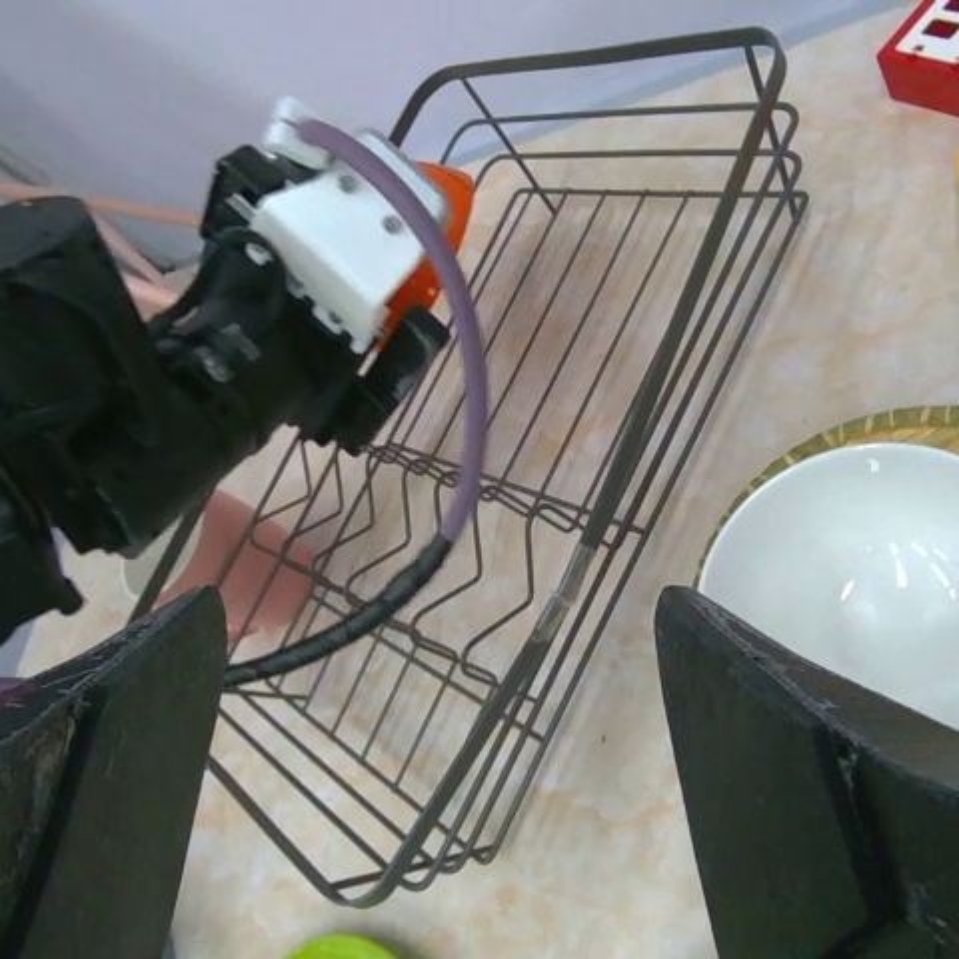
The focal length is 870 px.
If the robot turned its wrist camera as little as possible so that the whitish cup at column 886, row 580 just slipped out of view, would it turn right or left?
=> left
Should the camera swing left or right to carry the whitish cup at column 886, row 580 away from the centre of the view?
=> left
